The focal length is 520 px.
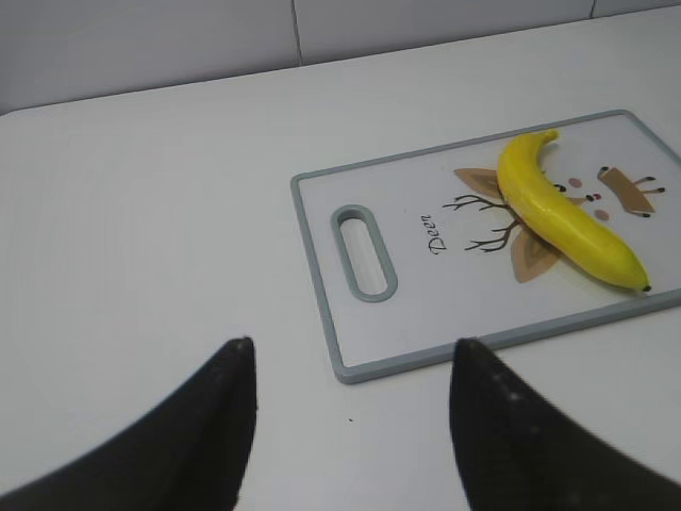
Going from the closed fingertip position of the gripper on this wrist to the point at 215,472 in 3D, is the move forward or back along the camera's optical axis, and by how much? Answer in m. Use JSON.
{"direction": "back", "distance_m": 0.030}

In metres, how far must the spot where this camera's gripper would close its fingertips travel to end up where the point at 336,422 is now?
0.257

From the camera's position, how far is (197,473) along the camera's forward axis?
0.080 m

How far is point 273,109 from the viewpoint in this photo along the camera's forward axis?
2.020 ft

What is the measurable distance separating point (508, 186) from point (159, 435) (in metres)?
0.422

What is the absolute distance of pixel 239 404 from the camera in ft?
0.339

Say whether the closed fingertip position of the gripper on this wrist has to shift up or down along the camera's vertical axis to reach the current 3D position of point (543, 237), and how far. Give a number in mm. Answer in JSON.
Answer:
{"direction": "up", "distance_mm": 33}

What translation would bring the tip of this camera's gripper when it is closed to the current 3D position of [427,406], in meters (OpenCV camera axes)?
(0.056, 0.084, 0.243)

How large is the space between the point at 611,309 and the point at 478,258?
0.345 feet

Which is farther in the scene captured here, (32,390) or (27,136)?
(27,136)

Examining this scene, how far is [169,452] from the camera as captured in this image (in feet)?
0.241

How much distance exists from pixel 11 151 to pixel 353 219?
40.6 centimetres

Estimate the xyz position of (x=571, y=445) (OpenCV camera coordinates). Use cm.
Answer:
(3.3, 3.0, 7.6)

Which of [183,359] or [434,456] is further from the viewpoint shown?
[183,359]

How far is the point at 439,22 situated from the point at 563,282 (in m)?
0.409

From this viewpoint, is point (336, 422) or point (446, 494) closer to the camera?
point (446, 494)

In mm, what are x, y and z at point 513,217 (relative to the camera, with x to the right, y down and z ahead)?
(152, -19, 467)

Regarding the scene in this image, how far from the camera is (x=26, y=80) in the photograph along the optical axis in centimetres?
63.2

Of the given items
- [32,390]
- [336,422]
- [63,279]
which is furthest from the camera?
[63,279]

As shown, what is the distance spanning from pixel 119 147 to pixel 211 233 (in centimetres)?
18.7

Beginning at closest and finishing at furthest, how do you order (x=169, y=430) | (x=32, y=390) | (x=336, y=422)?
(x=169, y=430), (x=336, y=422), (x=32, y=390)

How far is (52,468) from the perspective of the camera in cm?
35.1

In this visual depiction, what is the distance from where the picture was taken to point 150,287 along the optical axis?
1.471ft

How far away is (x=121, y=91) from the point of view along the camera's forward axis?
664mm

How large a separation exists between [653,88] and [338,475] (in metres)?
0.537

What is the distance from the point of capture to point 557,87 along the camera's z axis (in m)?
0.604

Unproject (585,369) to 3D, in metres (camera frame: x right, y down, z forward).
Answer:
(0.172, 0.093, 0.374)
